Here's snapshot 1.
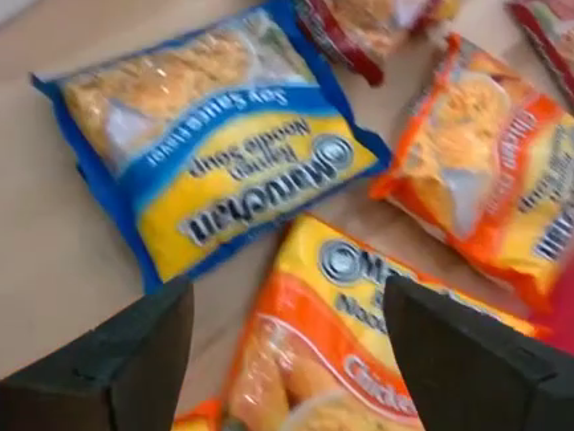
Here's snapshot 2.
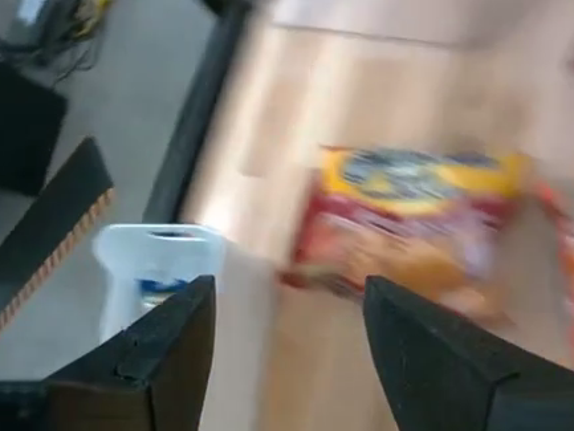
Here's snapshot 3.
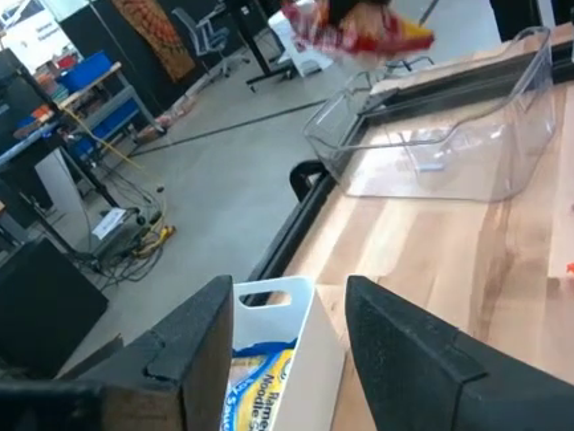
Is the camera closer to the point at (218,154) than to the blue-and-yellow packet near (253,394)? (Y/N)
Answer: N
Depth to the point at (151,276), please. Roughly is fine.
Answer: 265 cm
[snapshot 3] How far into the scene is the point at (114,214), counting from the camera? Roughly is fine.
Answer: 350 cm
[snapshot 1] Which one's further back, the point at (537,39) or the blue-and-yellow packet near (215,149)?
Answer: the point at (537,39)
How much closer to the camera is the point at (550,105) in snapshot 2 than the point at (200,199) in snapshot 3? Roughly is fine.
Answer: 297 cm
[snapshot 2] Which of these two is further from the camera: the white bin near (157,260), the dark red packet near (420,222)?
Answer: the white bin
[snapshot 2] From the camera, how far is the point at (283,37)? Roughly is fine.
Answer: 41 cm
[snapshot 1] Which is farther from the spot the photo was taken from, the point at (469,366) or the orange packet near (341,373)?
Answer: the orange packet near (341,373)
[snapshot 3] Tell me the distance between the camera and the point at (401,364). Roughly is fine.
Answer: 8 cm
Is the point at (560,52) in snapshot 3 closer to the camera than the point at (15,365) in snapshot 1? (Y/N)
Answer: N
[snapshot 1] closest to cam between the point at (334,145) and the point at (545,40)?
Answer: the point at (334,145)
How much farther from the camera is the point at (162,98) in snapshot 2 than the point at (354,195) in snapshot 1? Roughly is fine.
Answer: 172 cm
